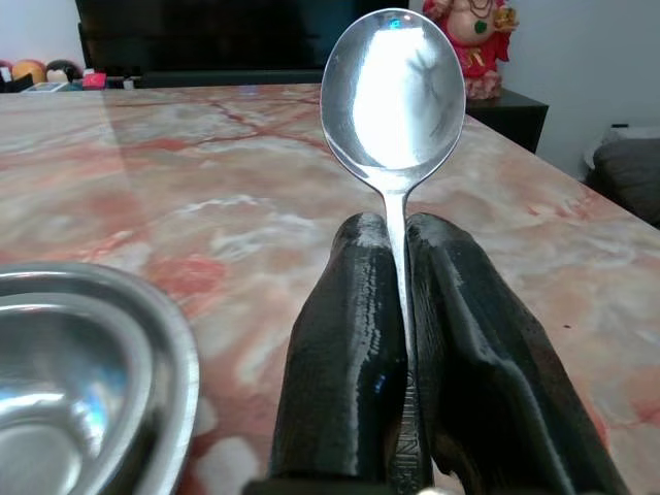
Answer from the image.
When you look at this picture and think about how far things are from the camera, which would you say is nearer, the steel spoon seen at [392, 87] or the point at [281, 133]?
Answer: the steel spoon seen at [392, 87]
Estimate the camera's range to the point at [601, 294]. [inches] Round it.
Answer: 9 in
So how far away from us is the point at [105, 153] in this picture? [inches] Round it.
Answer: 19 in
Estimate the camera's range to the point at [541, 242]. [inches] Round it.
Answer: 12 in
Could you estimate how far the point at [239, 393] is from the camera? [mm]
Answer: 172 mm
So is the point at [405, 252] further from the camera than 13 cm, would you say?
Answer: no
